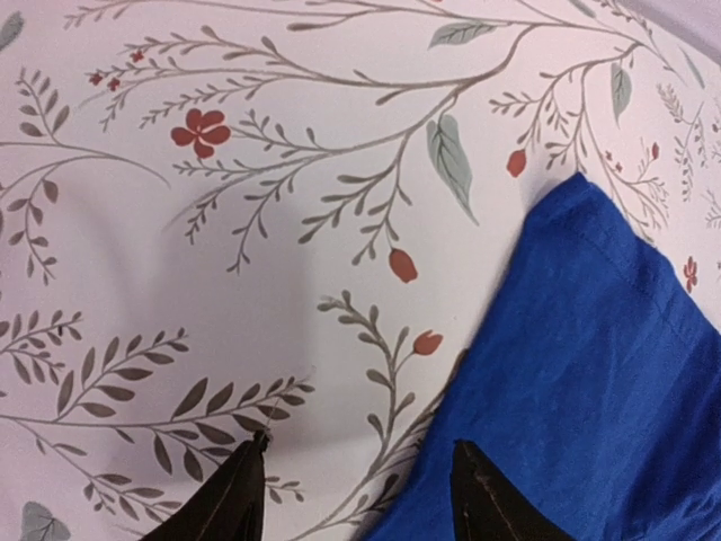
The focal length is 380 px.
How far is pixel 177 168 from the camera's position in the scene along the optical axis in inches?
3.61

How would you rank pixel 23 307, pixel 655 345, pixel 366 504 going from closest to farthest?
pixel 23 307 → pixel 366 504 → pixel 655 345

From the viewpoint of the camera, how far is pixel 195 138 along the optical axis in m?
0.093

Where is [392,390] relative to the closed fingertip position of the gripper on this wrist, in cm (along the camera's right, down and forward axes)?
(1.0, -1.7, 1.1)

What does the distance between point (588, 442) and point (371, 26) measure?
0.167 metres

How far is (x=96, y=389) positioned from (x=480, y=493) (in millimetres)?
101

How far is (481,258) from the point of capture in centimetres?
11.0

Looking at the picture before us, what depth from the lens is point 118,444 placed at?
0.087 meters

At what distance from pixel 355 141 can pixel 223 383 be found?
0.244 feet

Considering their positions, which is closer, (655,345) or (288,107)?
(288,107)

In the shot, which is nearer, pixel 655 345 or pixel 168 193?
pixel 168 193

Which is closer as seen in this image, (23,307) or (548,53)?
(23,307)

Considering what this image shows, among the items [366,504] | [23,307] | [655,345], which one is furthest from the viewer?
[655,345]

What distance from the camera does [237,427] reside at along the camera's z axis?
95 mm

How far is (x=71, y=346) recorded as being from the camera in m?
0.085

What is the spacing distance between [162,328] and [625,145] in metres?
0.178

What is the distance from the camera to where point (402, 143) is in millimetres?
105

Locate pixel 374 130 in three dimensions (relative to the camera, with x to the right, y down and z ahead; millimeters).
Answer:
(5, -38, 103)

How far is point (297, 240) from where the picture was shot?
0.324 ft

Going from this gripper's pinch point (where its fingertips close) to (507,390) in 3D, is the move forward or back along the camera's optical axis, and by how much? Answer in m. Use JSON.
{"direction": "forward", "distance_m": 0.018}

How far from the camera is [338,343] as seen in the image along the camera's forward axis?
101 mm

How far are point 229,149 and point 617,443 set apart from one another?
0.181 m

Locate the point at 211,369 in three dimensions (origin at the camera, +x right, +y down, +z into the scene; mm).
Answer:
(-38, 27, 93)

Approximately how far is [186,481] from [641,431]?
180mm

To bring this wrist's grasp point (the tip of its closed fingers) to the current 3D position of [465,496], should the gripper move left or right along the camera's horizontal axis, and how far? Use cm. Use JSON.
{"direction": "right", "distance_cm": 2.6}

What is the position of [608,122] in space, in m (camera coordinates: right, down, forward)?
(0.102, -0.058, 0.125)

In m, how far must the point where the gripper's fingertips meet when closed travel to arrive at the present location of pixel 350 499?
0.021
